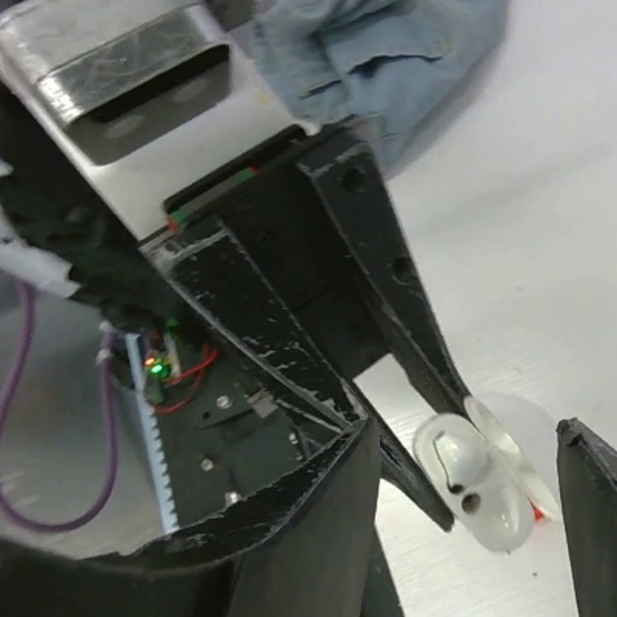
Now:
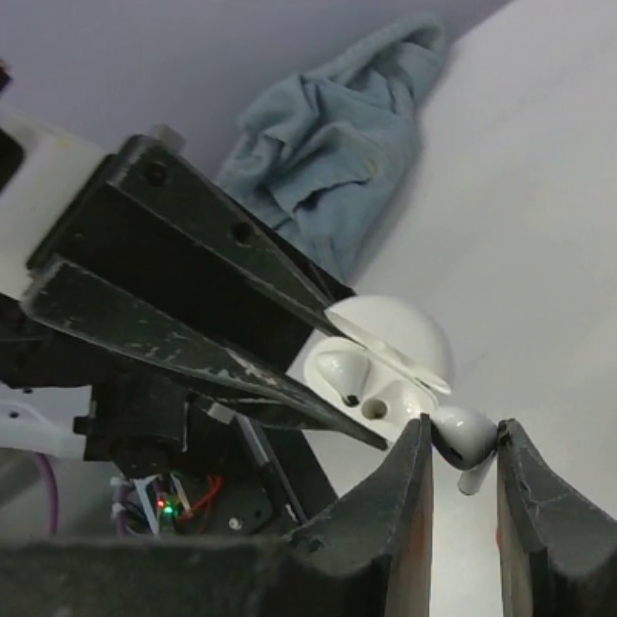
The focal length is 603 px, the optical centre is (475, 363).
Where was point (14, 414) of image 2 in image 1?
[5, 240]
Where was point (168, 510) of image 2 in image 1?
[156, 369]
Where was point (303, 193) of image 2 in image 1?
[363, 56]
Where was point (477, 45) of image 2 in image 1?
out of view
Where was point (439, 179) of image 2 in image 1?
[515, 76]
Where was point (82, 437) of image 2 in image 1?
[75, 286]
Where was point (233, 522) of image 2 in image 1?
[222, 399]
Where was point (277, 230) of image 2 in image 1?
[321, 91]
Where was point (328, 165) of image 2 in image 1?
[396, 29]
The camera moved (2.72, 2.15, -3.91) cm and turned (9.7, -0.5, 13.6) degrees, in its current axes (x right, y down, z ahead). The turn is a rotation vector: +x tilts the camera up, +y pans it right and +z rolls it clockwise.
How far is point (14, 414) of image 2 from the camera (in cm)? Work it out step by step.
In image 1: (5, 240)
Lens distortion: too large to triangulate
Estimated depth ≈ 39.9 cm
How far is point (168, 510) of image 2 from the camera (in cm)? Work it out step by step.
In image 1: (156, 369)
Lens distortion: small
Corrected for the turn = (156, 369) rotated by (-9.7, 0.5, -13.6) degrees = (177, 548)
Disparity in y = 548 - 510 = 38 px
Pixels from centre = 548 - 363 = 185 px
Depth = (focal length × move down - pixels from centre × move ahead) / disparity = (603 × 2.15 - 185 × (-3.91)) / 38 = (1296.45 - (-723.35)) / 38 = 2019.8 / 38 = 53.2 cm
